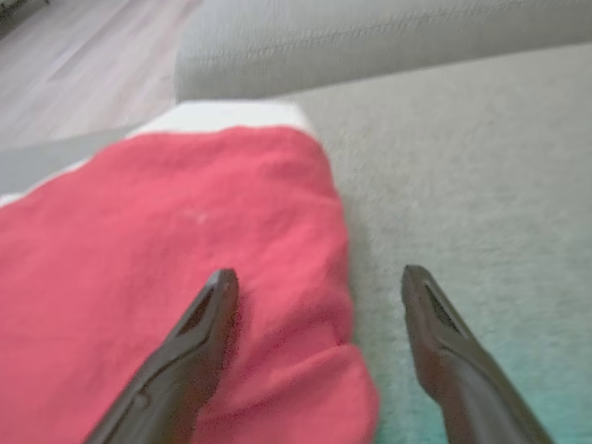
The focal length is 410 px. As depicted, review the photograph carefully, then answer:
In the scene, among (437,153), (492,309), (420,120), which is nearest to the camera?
(492,309)

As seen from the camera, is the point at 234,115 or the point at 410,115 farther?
the point at 410,115

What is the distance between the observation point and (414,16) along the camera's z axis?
389 mm

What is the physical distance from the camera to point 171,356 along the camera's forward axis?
0.08m

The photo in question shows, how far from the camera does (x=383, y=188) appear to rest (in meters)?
0.17

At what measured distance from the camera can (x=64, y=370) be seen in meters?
0.10

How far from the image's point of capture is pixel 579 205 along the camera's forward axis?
0.14 metres

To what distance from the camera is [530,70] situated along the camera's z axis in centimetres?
21.6

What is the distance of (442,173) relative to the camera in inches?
6.44

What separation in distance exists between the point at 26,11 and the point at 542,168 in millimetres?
3223

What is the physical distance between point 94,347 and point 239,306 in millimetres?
37

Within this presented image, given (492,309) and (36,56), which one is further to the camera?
(36,56)

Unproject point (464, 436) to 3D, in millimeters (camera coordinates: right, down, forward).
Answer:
(27, 35, 63)

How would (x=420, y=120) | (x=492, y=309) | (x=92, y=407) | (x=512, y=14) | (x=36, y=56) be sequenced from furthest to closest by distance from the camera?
(x=36, y=56) > (x=512, y=14) > (x=420, y=120) > (x=492, y=309) > (x=92, y=407)

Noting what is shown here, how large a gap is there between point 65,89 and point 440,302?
5.448 ft

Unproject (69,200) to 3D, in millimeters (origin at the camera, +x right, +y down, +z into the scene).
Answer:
(-77, -7, 142)

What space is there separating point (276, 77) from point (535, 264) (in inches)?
14.37

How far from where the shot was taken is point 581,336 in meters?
0.10

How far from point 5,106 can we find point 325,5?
1.53 m

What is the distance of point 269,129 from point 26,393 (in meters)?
0.10

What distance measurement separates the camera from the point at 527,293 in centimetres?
11.6

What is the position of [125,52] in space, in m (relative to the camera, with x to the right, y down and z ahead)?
(-0.625, -0.621, 1.552)

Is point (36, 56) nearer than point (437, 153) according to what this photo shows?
No
